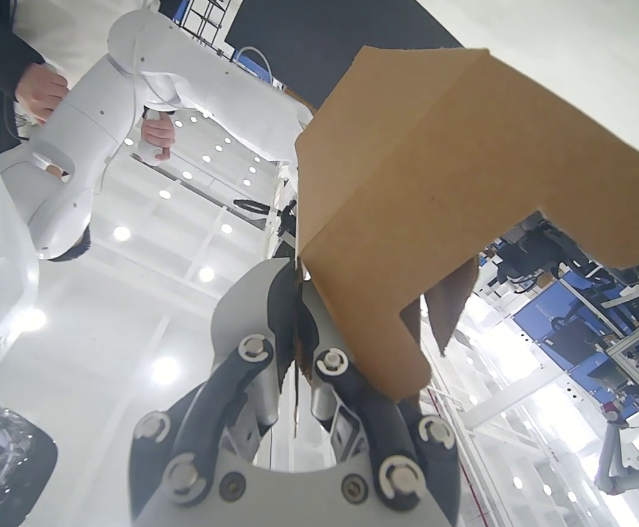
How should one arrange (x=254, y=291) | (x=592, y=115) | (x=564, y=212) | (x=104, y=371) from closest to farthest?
(x=564, y=212) < (x=254, y=291) < (x=592, y=115) < (x=104, y=371)

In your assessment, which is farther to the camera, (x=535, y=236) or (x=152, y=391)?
(x=152, y=391)

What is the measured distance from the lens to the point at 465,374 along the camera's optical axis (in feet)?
25.546

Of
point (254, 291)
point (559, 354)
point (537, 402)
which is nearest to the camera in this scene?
point (254, 291)

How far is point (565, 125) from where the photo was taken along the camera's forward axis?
0.225ft

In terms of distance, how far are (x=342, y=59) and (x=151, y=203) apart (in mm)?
8195

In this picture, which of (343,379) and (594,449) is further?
(594,449)

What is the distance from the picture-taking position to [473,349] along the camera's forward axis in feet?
26.305

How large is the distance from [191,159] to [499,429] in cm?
1119.9

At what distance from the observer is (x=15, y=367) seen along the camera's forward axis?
4115 mm

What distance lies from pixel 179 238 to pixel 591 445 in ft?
34.937

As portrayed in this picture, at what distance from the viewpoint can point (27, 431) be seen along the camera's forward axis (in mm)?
337

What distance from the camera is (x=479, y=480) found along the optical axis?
5.735m

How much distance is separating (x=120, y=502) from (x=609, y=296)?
715.7cm

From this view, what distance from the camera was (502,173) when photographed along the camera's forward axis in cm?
7.7

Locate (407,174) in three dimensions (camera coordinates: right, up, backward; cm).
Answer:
(2.5, 2.6, -8.8)

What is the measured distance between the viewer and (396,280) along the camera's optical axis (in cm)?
8.8

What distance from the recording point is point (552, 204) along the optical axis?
71mm

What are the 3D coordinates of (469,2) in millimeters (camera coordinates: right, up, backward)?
(203, 351, -399)

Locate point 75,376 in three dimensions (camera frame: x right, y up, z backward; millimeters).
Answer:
(-4499, -2062, -4637)

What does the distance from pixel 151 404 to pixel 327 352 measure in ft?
21.779

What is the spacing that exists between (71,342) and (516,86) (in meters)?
6.984

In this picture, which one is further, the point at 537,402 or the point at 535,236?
the point at 537,402
